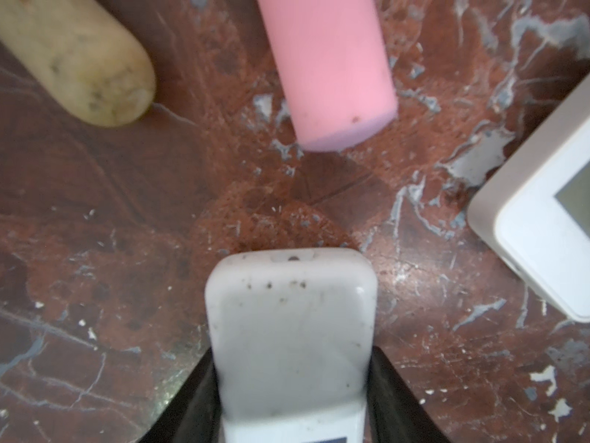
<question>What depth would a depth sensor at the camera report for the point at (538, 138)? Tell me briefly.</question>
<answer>0.070m or so.</answer>
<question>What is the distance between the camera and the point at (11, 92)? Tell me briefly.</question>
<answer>Maybe 0.072m.</answer>
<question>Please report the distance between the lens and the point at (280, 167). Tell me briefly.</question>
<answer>Roughly 0.080m from the viewpoint.</answer>
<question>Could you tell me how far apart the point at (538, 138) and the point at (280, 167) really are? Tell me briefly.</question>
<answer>0.075m</answer>
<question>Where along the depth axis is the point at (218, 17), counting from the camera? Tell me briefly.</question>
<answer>That's 0.068m.</answer>
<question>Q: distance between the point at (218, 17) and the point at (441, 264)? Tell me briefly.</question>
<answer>Around 0.103m, point to point.</answer>
